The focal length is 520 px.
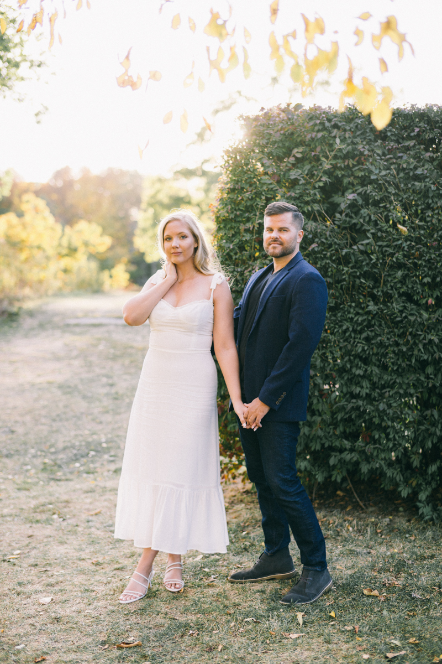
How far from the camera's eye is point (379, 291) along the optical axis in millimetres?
3928

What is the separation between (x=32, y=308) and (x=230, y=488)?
35.4 ft

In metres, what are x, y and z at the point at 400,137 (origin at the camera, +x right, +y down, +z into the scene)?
(1.36, -1.47, 3.95)

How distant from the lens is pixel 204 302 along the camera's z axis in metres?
3.24

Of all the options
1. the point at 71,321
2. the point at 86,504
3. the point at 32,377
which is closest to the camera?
the point at 86,504

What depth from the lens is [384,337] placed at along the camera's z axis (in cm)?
392

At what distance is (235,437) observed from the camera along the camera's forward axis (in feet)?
15.2

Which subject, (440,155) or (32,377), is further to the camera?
(32,377)

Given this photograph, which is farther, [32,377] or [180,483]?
[32,377]

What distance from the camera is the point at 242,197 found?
4230mm

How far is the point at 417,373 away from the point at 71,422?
505 cm

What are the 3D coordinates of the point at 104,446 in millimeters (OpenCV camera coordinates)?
(-1467, 1447, 6574)

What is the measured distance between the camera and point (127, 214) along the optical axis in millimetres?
37250

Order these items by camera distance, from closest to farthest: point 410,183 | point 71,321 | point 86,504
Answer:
point 410,183
point 86,504
point 71,321

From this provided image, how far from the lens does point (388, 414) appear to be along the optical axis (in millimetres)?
3982

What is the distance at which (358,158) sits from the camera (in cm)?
392

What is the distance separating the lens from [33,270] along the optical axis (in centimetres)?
1549

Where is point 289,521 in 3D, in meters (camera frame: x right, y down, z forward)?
(0.41, 1.12, 3.08)

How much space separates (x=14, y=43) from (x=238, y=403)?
16.1ft

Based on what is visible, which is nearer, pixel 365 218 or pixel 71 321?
pixel 365 218

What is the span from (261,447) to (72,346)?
28.5 ft

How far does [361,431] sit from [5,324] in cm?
1065

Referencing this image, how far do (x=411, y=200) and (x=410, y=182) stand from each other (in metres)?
0.13
